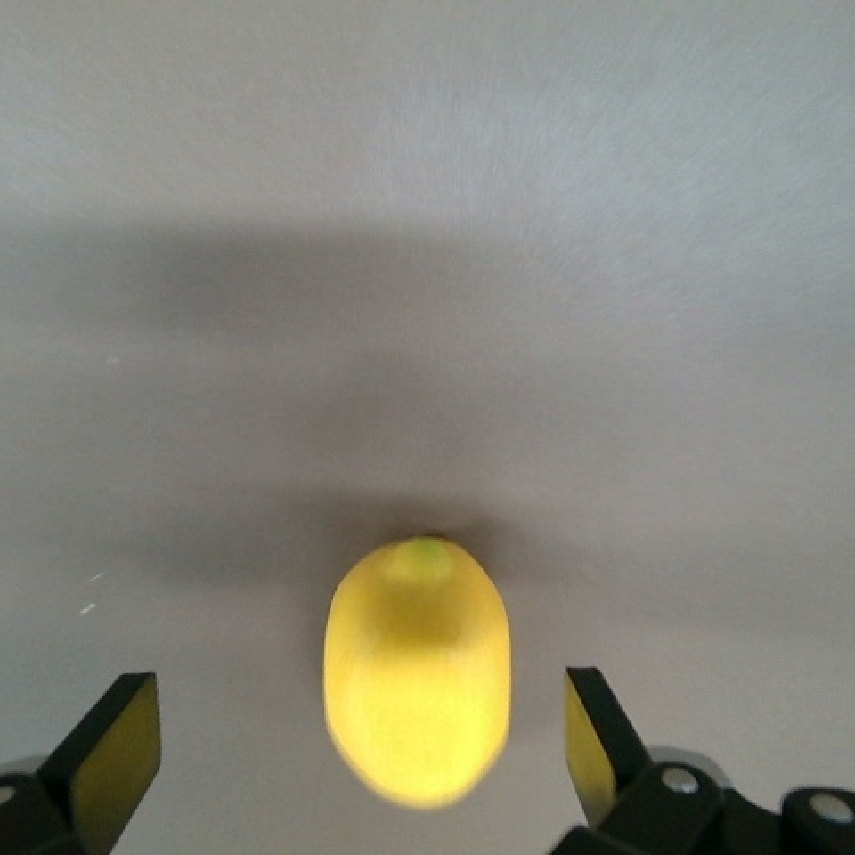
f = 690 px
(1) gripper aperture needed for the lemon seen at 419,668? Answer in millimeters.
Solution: Roughly 55 millimeters
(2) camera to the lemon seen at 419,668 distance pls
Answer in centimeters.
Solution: Roughly 18.9 centimeters
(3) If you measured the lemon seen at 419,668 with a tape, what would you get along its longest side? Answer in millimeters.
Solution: Roughly 80 millimeters
